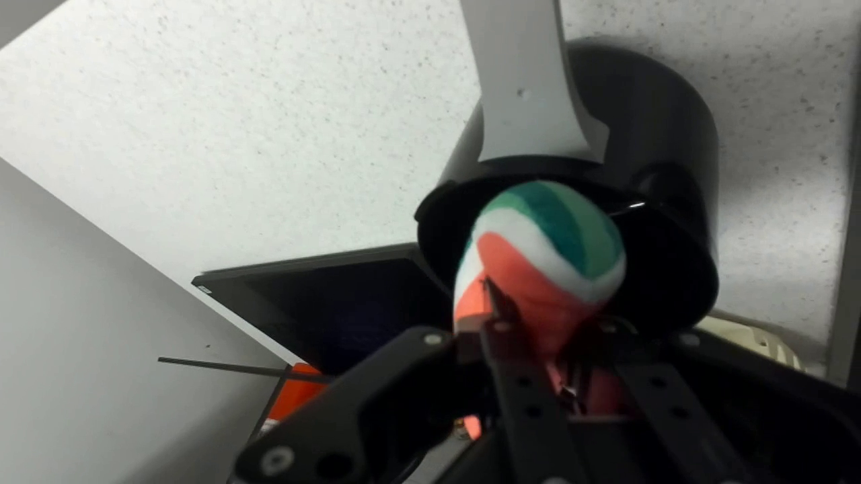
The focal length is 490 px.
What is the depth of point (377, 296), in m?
0.44
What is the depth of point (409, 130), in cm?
27.5
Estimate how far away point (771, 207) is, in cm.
23.1
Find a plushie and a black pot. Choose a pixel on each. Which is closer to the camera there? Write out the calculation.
Plushie: at (538, 258), depth ~ 12.5 cm
Black pot: at (642, 111), depth ~ 16.7 cm
Comparison: 12.5 < 16.7
Closer to the camera: plushie
